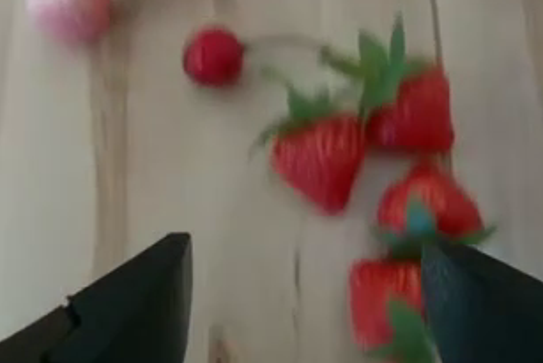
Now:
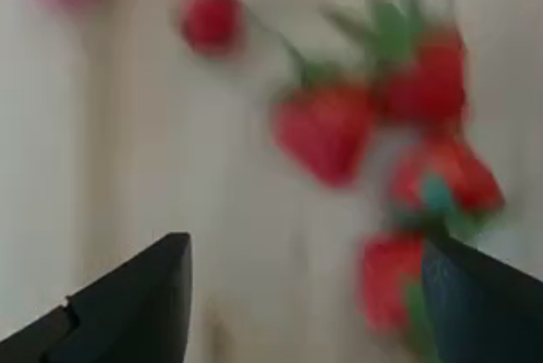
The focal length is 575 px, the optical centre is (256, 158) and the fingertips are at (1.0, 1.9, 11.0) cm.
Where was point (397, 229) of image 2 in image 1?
[386, 254]
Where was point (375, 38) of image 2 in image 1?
[366, 75]
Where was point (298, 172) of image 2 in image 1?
[294, 201]
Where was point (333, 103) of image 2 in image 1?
[328, 135]
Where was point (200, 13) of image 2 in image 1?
[204, 51]
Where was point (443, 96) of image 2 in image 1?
[429, 129]
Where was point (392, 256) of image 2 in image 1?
[381, 279]
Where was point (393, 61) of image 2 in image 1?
[383, 96]
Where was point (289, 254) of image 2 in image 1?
[286, 278]
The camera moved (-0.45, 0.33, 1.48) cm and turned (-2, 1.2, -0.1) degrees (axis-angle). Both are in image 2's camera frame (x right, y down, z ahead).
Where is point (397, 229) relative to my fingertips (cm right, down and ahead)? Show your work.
Same point in image 1: (386, 254)
Lens distortion: small
Corrected for the turn = (386, 254) rotated by (2, -1.2, 0.1) degrees = (373, 233)
Disparity in x = 373 - 397 = -24 px
Pixels from centre = 373 - 256 = 117 px
Depth = (focal length × move right - pixels from centre × move ahead) / disparity = (575 × (-0.45) - 117 × 1.48) / (-24) = (-258.75 - 173.16) / (-24) = -431.91 / (-24) = 18.0 cm
Right of the camera = (x - centre x) × depth / focal length = (397 - 256) × 18.0 / 575 = 4.4 cm
Down from the camera = (y - centre y) × depth / focal length = (229 - 158) × 18.0 / 575 = 2.2 cm
From the fingertips = (right, down, depth) - fingertips = (4.4, 2.2, 18.0) - (1.0, 1.9, 11.0) = (3.4, 0.3, 7.0) cm
Between the fingers? no
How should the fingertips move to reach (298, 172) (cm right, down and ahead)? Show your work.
Same point in image 1: (294, 201)
Lens distortion: small
Corrected for the turn = (294, 201) rotated by (2, -1.2, 0.1) degrees = (282, 181)
Disparity in x = 282 - 298 = -16 px
Pixels from centre = 282 - 256 = 26 px
Depth = (focal length × move right - pixels from centre × move ahead) / disparity = (575 × (-0.45) - 26 × 1.48) / (-16) = (-258.75 - 38.48) / (-16) = -297.23 / (-16) = 18.6 cm
Right of the camera = (x - centre x) × depth / focal length = (298 - 256) × 18.6 / 575 = 1.4 cm
Down from the camera = (y - centre y) × depth / focal length = (172 - 158) × 18.6 / 575 = 0.5 cm
From the fingertips = (right, down, depth) - fingertips = (1.4, 0.5, 18.6) - (1.0, 1.9, 11.0) = (0.4, -1.4, 7.6) cm
Between the fingers? no
